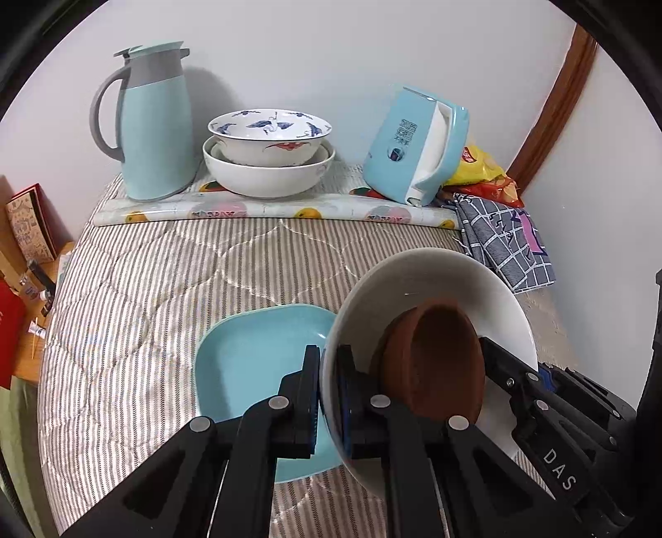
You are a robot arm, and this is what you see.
What depth would a depth sensor at the camera report for the spot at [451, 196], in inches? Answer in JSON.
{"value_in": 17.0}

How far back from the lens is the spot at [496, 128], in inches? Answer in JSON.
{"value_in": 17.3}

Which one's further back, the spot at [460, 421] or the spot at [221, 410]? Answer in JSON.
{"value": "spot at [221, 410]"}

